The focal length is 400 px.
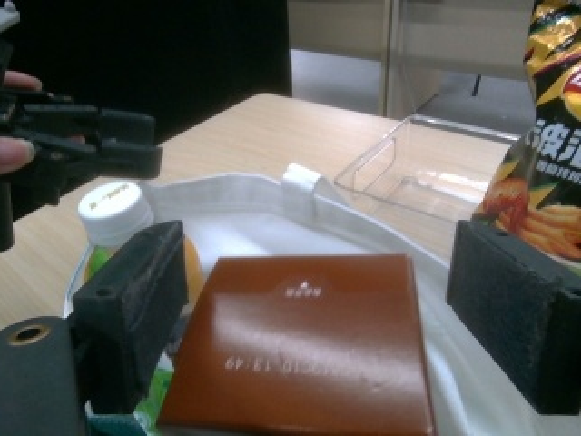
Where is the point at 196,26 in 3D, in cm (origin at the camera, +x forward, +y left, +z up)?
(139.2, 33.3, 68.1)

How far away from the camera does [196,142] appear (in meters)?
0.580

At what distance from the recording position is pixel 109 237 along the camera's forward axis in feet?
0.560

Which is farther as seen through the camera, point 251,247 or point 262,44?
point 262,44

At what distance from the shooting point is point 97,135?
297mm

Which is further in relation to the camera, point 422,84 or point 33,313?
point 422,84

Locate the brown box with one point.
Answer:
(305,349)

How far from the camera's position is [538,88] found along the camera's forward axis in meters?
0.280

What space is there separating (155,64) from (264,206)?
49.12 inches

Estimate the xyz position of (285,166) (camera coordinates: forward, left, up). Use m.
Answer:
(0.503, 0.006, 0.066)

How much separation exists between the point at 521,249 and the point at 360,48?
1.811 m

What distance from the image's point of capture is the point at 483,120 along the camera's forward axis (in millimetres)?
1919

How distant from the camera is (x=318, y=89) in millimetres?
2300

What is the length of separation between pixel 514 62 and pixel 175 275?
1671 millimetres

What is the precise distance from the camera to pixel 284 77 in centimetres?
144.7

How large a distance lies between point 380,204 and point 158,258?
248 mm

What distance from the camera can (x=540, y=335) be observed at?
0.072 m
